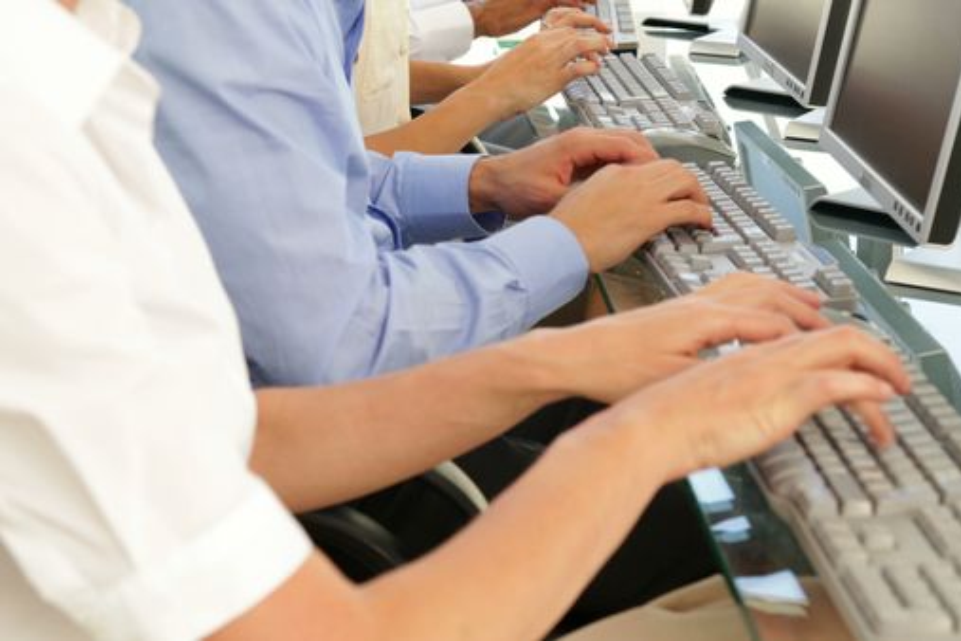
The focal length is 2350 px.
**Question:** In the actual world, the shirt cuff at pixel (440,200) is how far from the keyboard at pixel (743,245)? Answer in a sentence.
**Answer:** Taking depth into account, the shirt cuff at pixel (440,200) and the keyboard at pixel (743,245) are 0.46m apart.

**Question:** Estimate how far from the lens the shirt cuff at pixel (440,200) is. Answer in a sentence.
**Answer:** The shirt cuff at pixel (440,200) is at a depth of 2.38m.

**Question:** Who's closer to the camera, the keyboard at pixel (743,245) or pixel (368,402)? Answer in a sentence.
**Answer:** Looking at the keyboard at pixel (743,245) and pixel (368,402), the camera sits closer to pixel (368,402).

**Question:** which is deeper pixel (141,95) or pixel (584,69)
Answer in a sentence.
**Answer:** Between pixel (141,95) and pixel (584,69), the greater distance from the camera belongs to pixel (584,69).

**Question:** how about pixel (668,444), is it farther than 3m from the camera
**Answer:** no

